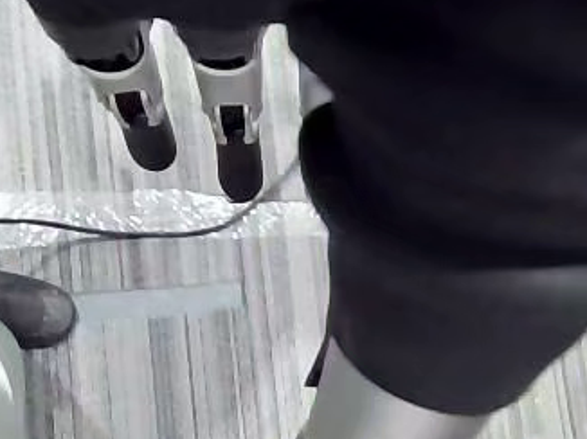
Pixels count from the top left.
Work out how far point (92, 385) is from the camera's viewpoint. 21.5in
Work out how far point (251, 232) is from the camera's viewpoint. 24.9in
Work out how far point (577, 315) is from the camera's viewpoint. 2.8in
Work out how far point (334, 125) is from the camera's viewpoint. 3.0in
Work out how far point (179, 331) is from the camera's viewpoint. 23.0in
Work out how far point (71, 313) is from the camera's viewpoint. 20.9in
